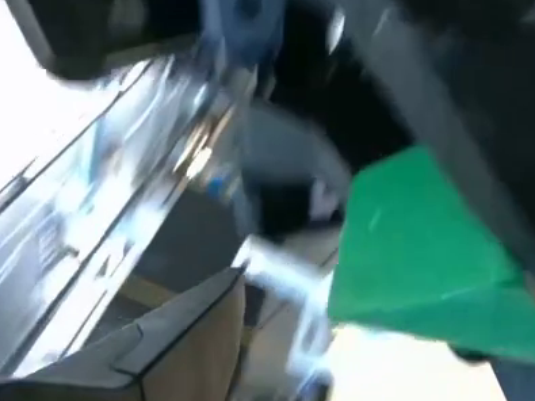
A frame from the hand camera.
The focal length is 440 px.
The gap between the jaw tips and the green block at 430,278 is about 5 centimeters.
